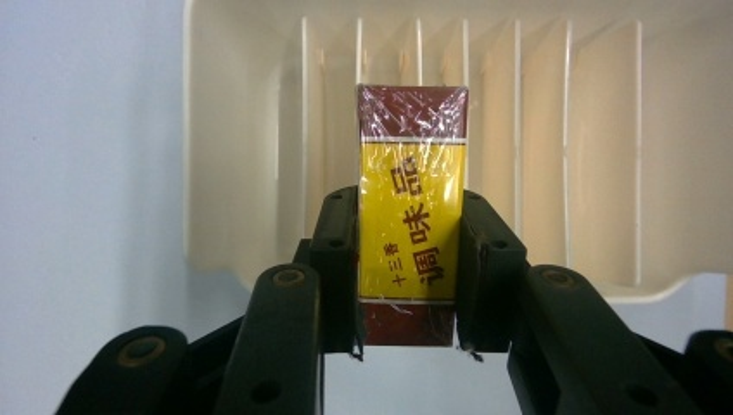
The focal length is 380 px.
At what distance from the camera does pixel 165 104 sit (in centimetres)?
24.1

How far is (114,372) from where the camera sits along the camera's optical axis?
5.3cm

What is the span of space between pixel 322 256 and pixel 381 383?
192 mm

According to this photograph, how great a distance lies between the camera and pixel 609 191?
0.688 ft

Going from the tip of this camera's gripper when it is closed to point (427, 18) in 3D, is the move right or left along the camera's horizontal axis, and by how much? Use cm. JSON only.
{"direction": "right", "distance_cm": 2.0}

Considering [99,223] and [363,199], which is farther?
[99,223]

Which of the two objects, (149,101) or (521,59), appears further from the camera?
(149,101)

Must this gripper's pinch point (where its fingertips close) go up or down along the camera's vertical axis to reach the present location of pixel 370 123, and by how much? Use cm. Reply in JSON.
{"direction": "up", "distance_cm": 2.7}

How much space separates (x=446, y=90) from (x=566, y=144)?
0.531 ft

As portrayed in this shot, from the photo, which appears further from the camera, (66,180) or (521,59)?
(66,180)

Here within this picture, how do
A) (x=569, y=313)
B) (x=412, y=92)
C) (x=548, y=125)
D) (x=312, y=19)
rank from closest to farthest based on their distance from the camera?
(x=569, y=313) < (x=412, y=92) < (x=312, y=19) < (x=548, y=125)

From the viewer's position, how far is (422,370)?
239 millimetres

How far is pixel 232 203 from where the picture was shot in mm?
180

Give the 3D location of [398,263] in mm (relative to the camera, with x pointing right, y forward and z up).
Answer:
(8, 93, -14)

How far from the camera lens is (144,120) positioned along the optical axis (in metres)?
0.241

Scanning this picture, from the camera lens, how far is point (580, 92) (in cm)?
22.0

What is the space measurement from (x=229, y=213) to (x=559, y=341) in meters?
0.154

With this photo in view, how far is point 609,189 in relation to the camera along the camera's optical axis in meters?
0.209

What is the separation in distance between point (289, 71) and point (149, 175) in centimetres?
11.2

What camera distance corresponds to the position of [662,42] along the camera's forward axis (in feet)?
0.616

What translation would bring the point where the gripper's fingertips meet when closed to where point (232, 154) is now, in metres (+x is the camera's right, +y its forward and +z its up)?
(-0.075, 0.068, 0.033)

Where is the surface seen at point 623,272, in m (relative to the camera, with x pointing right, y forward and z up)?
(0.136, 0.198, -0.034)

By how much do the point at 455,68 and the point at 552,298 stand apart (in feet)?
0.580

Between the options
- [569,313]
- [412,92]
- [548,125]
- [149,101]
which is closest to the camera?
[569,313]

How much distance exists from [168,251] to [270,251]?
0.071m

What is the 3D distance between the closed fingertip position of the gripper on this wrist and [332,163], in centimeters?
13.0

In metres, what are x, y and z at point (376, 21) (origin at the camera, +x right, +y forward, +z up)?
(0.005, 0.184, 0.092)
